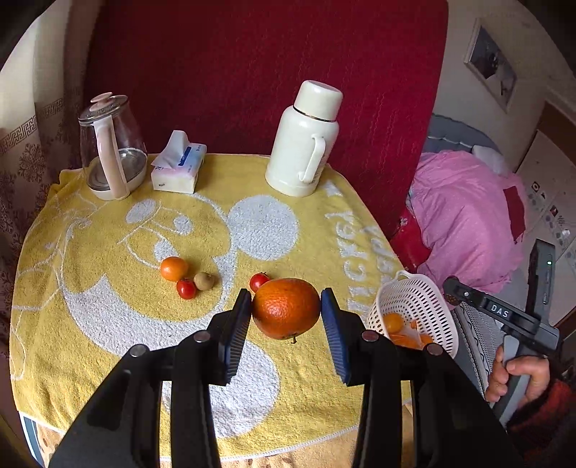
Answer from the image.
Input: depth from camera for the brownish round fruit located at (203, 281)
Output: Roughly 0.290m.
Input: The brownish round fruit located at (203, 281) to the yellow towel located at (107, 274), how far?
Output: Roughly 0.170m.
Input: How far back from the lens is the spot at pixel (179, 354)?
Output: Roughly 0.067m.
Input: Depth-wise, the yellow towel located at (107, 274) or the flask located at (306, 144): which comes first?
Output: The yellow towel.
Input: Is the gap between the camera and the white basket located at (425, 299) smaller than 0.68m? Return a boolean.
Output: True
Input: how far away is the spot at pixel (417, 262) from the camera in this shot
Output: Roughly 1.130m.
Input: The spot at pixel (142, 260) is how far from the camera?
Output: Roughly 0.301m.
